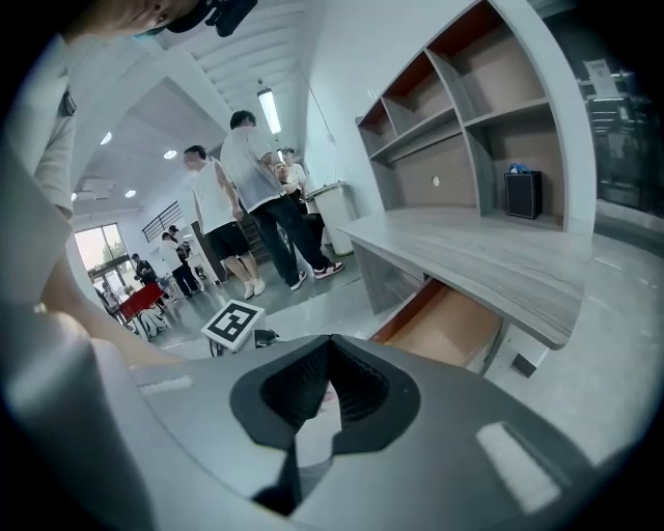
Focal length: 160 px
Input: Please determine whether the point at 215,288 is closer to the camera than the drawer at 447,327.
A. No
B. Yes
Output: A
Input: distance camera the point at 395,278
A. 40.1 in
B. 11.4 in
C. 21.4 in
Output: A
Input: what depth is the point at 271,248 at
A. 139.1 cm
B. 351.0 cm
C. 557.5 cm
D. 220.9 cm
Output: A
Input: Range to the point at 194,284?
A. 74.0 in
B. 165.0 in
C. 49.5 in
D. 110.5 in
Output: D
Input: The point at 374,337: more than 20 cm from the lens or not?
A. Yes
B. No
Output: A
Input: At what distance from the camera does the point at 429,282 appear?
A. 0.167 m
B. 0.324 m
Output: B
